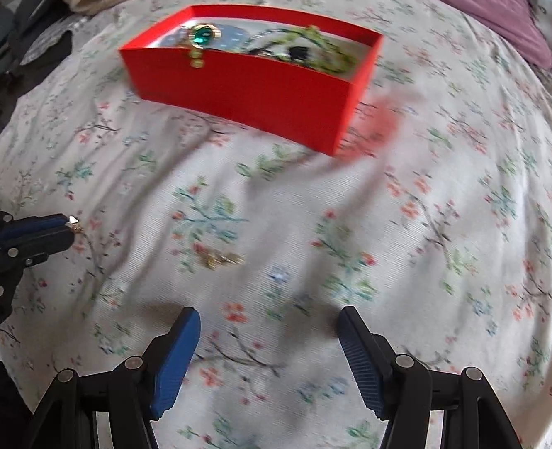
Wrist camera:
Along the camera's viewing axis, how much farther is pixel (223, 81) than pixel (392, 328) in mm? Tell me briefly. Around 27 mm, I think.
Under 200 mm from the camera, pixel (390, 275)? yes
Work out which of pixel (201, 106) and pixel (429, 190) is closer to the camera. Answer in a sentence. Pixel (429, 190) sits closer.
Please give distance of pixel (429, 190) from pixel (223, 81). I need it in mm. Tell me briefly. roughly 145 mm
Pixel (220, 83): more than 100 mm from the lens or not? yes
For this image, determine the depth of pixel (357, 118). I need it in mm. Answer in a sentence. It's 175 mm away.
